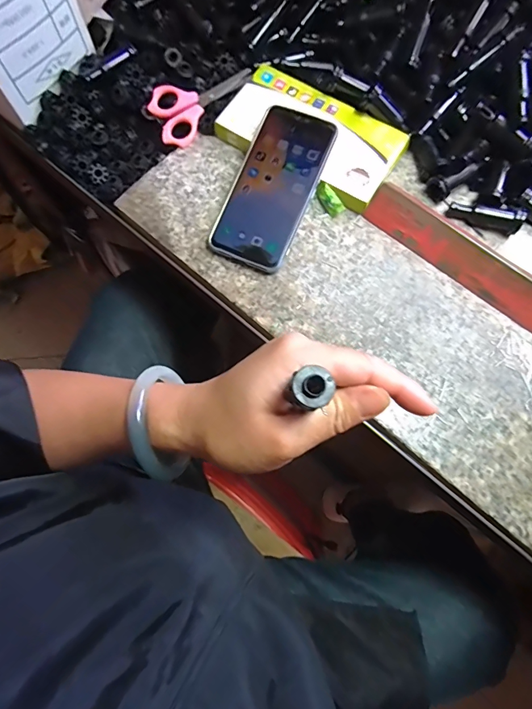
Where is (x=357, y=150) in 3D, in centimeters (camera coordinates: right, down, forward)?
(9.0, -19.9, 39.2)

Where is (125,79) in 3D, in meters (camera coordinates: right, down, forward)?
(-0.150, -0.295, 0.431)

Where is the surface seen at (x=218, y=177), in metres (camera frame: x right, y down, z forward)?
(-0.049, -0.184, 0.416)

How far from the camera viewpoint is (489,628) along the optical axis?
1.383ft

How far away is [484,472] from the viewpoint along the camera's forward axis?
1.104ft

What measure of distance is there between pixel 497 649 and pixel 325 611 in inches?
7.16

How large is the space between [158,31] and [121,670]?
590 millimetres

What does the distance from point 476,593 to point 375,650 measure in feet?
0.43

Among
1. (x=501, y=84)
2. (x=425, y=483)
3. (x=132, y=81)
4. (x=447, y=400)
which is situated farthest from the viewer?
(x=425, y=483)

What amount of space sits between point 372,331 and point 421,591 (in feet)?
1.00

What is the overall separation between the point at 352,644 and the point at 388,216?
448mm

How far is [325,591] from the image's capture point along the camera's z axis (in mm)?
459

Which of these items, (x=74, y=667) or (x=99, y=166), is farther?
(x=99, y=166)

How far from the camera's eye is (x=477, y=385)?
356 mm

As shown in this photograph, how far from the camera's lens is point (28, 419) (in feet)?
0.84

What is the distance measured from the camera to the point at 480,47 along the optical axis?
15.44 inches

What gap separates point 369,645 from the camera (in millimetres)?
426

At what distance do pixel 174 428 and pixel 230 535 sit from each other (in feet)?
0.80

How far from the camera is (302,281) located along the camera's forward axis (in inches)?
15.06

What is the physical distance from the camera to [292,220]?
1.239 ft

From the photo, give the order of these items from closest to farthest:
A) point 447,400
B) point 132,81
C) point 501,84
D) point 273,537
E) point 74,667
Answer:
1. point 74,667
2. point 447,400
3. point 501,84
4. point 132,81
5. point 273,537

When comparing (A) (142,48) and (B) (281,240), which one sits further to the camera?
(A) (142,48)

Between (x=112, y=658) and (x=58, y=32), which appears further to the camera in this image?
(x=58, y=32)
